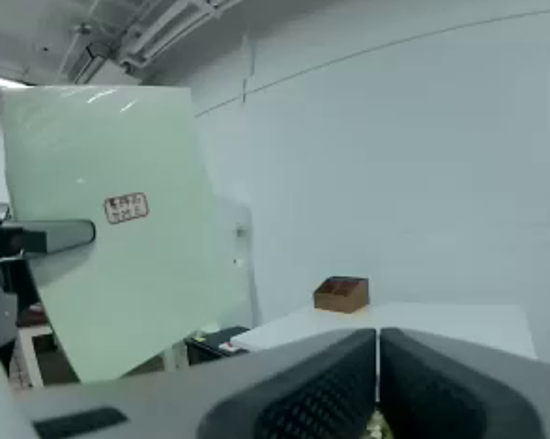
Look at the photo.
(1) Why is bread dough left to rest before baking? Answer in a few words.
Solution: So the yeast makes it rise
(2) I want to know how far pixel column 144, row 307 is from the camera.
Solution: It's 36.0 centimetres away.
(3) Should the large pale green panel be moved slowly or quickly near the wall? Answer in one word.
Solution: Slowly
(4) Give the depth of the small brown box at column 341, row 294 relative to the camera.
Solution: About 122.5 centimetres.
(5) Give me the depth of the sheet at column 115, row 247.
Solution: Roughly 34.4 centimetres.
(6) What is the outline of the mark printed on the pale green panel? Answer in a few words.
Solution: A rounded rectangle
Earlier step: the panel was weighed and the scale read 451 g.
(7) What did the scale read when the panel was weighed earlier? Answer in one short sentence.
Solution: The scale read 451 g.
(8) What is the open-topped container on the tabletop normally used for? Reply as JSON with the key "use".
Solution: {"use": "holding and organising small items"}
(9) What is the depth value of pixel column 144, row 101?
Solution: Pixel column 144, row 101 sits about 36.6 centimetres away.
